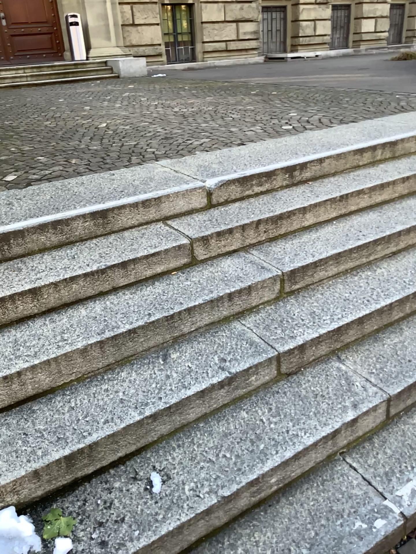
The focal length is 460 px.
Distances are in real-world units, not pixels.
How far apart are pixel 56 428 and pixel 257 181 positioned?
1864 millimetres

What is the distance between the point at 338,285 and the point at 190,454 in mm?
1202

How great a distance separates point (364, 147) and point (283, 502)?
255 centimetres

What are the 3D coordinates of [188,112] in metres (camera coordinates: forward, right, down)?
(4.92, -0.20, -1.71)

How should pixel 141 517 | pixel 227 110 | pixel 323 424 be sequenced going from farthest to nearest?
1. pixel 227 110
2. pixel 323 424
3. pixel 141 517

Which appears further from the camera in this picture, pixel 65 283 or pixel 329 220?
pixel 329 220

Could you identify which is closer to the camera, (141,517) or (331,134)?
(141,517)

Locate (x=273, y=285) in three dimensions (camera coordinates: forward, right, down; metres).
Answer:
(2.25, 0.32, 0.07)

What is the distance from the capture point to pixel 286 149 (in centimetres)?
330

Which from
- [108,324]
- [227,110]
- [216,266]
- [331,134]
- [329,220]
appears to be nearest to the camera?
[108,324]

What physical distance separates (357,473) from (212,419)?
22.6 inches

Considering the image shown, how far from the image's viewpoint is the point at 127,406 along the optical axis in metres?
1.68

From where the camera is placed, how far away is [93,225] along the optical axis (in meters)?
2.33

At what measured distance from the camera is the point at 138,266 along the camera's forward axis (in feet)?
7.19

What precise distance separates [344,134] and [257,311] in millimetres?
2071

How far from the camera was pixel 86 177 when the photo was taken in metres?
2.88

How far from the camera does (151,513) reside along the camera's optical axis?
4.74ft

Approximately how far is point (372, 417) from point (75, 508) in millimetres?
1180

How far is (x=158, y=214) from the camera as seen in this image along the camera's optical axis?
249cm

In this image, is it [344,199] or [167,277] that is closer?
[167,277]

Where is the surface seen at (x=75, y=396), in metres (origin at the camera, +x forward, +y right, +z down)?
(1.74, -0.50, 0.48)

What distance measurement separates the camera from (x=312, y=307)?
2215mm

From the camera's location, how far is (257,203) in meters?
2.69
